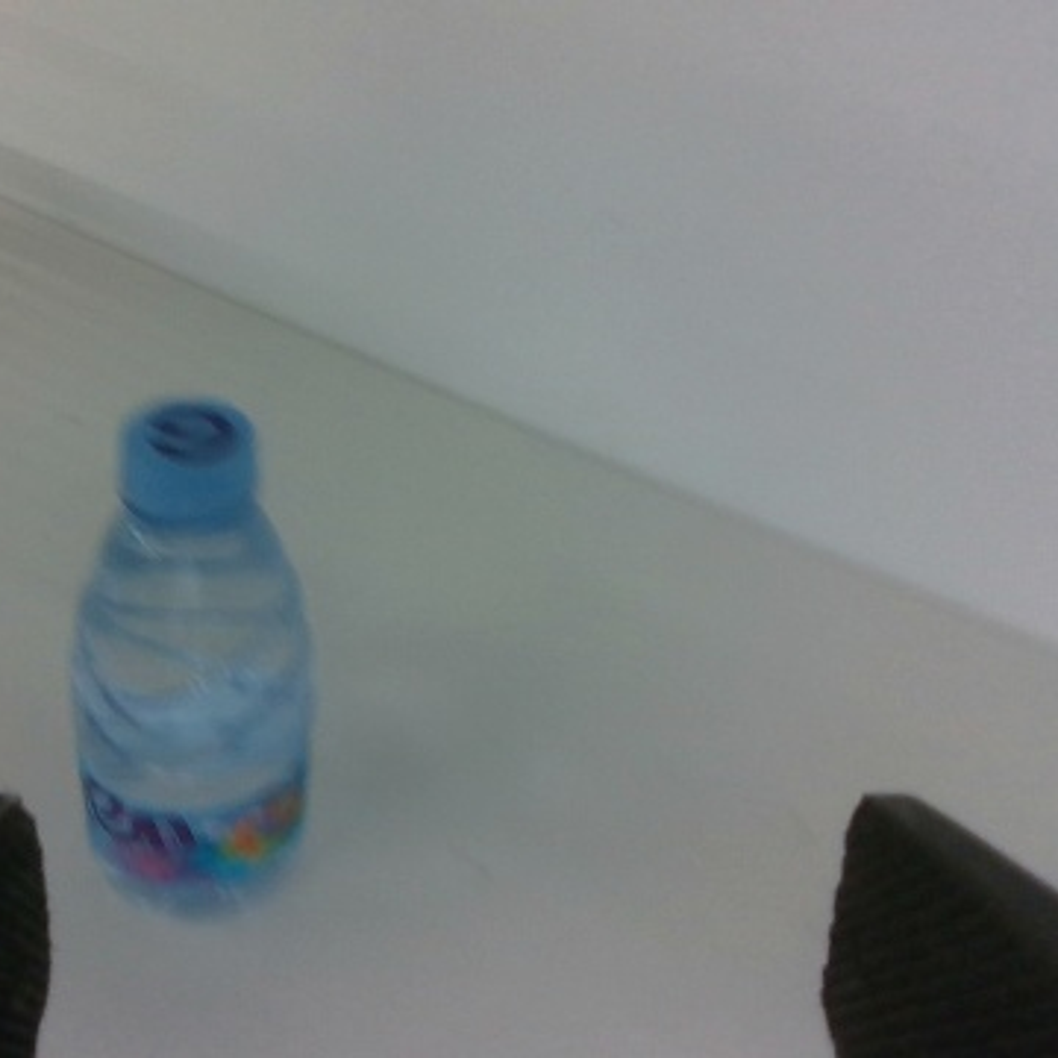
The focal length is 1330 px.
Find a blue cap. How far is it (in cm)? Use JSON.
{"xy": [189, 456], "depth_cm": 28.9}
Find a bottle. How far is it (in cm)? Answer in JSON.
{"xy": [189, 671], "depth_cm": 32.4}
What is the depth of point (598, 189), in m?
0.503
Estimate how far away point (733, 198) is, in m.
0.475
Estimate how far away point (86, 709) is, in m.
0.341
